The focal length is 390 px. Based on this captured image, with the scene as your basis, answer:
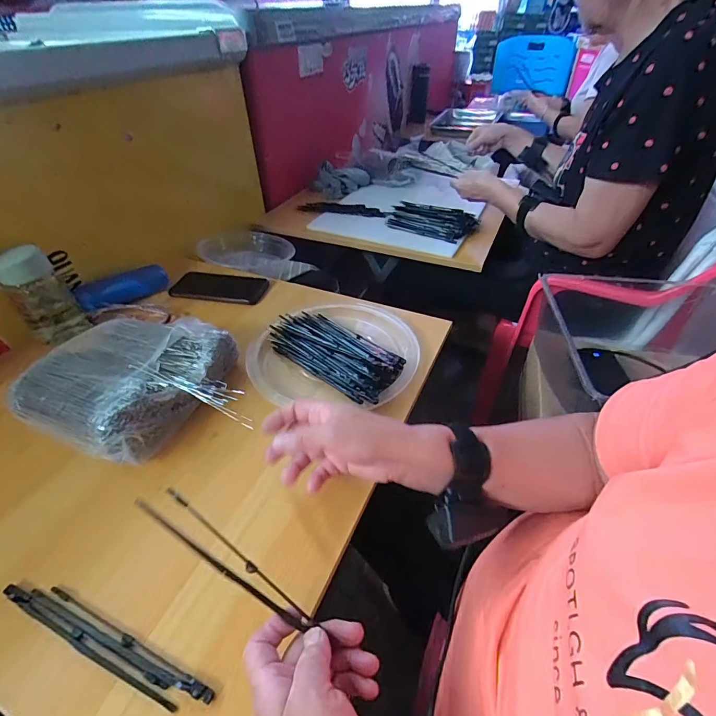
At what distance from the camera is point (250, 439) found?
0.470 meters

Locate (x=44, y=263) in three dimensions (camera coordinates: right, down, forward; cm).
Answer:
(-42.7, -12.9, 53.5)

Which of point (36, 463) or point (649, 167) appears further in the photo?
point (649, 167)

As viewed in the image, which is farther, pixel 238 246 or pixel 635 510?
pixel 238 246

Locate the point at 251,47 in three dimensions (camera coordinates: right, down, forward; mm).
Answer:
(-253, -736, 933)

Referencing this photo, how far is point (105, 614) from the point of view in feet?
1.087

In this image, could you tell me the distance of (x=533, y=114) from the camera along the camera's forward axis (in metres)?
1.816

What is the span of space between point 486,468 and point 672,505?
15.9cm

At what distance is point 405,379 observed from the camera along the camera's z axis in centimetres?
51.5

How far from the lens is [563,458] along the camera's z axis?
1.204 feet

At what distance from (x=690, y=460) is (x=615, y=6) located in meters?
0.836

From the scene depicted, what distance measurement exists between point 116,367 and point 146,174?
71.4cm

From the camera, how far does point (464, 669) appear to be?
320 millimetres

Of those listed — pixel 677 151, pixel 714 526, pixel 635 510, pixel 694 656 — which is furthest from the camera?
pixel 677 151

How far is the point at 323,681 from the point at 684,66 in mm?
865

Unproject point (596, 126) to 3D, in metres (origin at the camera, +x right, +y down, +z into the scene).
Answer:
(0.417, -0.405, 0.687)

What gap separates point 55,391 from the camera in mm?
434

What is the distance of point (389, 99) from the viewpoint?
1.620 metres

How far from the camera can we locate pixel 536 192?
0.806m

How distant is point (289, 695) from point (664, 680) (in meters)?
0.200

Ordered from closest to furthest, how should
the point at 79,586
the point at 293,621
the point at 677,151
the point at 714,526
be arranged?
the point at 714,526
the point at 293,621
the point at 79,586
the point at 677,151

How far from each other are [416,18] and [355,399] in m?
1.740

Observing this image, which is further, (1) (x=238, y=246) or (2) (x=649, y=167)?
(1) (x=238, y=246)
